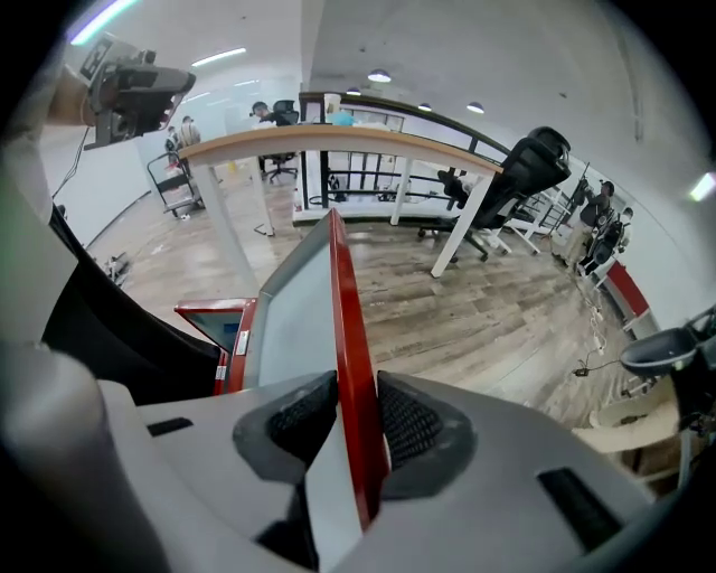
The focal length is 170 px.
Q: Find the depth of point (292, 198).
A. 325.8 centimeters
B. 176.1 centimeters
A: B.
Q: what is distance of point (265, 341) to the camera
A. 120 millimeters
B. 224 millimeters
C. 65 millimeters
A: B.
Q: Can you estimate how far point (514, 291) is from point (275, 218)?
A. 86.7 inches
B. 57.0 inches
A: A.
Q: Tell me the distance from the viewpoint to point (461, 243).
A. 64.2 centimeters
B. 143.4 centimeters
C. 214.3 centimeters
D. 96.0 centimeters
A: B.
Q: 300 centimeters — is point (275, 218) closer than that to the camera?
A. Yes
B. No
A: A.
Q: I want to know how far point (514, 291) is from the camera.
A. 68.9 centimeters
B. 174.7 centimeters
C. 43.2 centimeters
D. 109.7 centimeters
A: D.
